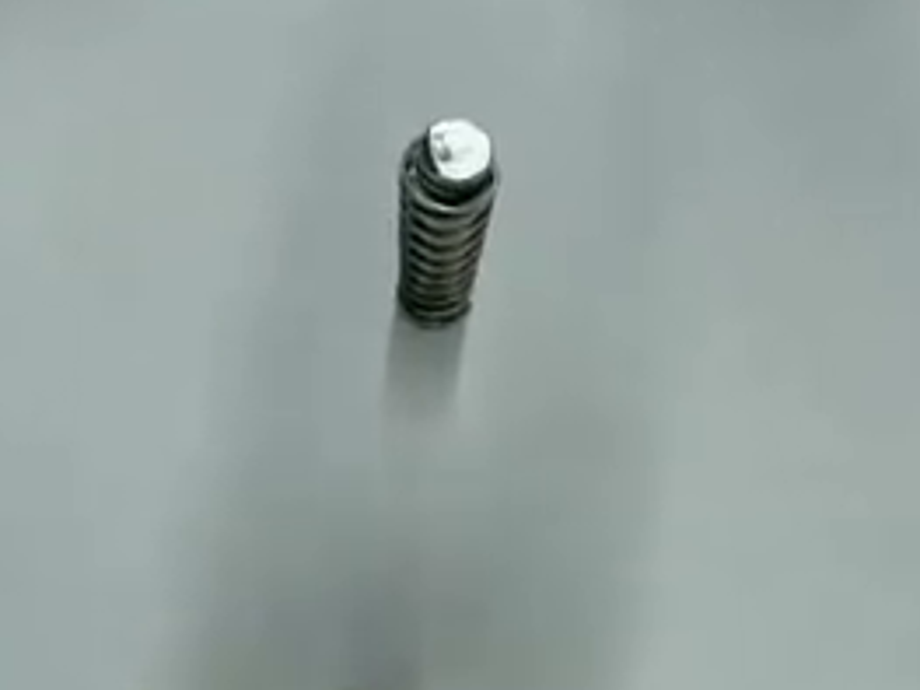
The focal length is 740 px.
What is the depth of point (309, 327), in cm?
15.9
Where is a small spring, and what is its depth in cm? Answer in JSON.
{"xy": [449, 176], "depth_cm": 10.3}
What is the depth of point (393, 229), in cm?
16.3
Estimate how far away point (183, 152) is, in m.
0.171
